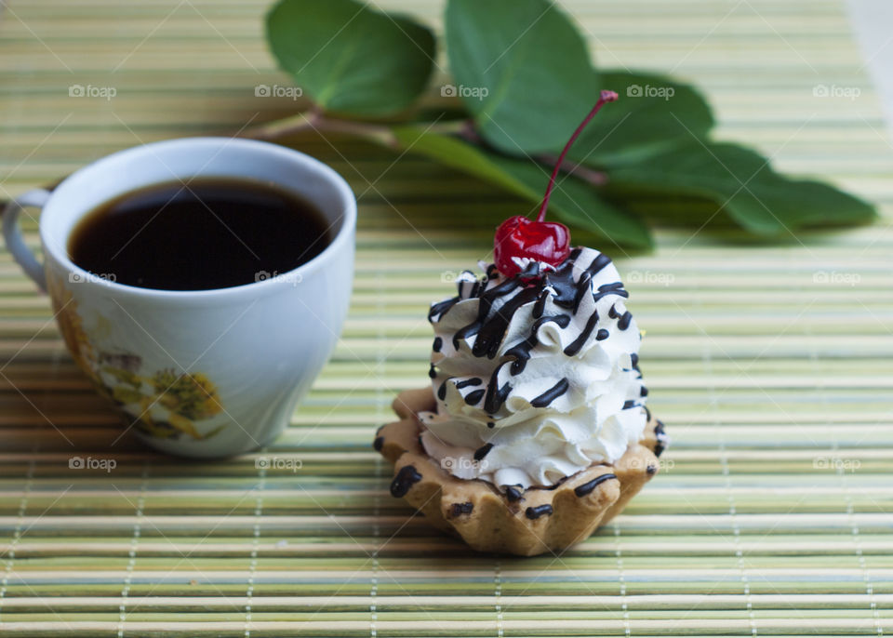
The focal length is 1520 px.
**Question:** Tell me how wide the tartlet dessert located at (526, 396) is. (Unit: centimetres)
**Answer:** 6.3 cm.

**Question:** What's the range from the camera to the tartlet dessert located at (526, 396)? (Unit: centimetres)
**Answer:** 36.5 cm.

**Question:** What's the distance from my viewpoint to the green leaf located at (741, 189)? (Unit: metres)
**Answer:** 0.471 m.

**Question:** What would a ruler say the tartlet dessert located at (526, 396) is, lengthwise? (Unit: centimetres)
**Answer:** 11.5 cm.

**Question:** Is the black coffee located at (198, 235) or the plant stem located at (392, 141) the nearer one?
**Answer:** The black coffee.

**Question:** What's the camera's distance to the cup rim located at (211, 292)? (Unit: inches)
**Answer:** 14.4 in.

